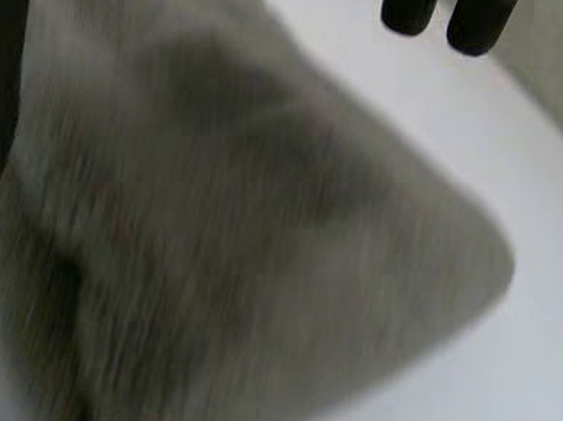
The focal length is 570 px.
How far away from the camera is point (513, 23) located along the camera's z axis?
0.63 meters

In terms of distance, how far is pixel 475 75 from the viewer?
56.3 centimetres

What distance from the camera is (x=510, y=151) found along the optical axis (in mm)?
499

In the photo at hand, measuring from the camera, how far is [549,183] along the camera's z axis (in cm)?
50.6

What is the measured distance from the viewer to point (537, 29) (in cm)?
62.1

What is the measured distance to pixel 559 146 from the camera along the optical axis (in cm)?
59.1
